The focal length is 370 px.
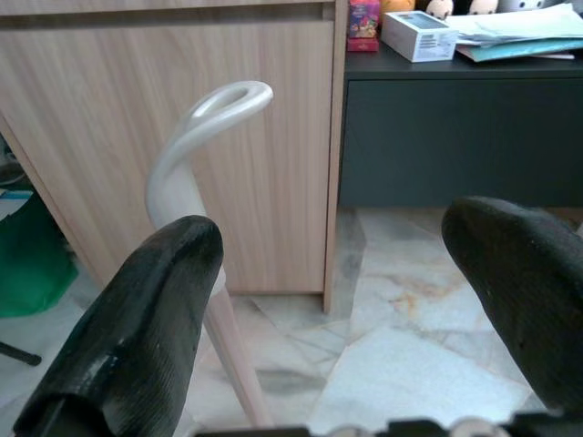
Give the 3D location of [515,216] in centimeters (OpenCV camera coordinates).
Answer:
(4.7, 0.1, 7.8)

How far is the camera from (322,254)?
790 mm

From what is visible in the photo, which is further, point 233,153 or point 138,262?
point 233,153

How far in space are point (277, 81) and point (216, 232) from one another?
0.487 metres

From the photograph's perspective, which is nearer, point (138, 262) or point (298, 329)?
point (138, 262)

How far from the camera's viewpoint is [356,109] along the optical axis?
73.9 cm

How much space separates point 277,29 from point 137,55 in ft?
0.668

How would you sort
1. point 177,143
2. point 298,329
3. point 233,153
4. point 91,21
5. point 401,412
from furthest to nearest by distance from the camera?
point 298,329 → point 401,412 → point 233,153 → point 91,21 → point 177,143

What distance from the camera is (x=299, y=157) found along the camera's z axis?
632 mm

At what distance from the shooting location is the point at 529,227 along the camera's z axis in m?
0.073

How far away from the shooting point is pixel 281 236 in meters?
0.760

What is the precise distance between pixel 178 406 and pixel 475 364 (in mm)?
908

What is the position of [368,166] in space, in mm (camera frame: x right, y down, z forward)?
(169, -105, 819)

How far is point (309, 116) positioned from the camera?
1.909ft

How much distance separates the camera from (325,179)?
661 mm

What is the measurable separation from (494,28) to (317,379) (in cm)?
84.2

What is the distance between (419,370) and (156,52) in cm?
79.6

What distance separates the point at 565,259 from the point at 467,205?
0.031 meters

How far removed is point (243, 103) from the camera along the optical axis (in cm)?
11.7

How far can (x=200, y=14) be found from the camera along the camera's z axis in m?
0.491

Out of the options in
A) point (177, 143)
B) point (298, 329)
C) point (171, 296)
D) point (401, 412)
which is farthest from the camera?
point (298, 329)

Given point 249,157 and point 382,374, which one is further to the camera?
point 382,374

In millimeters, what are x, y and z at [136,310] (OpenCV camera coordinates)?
(-26, 16, 61)
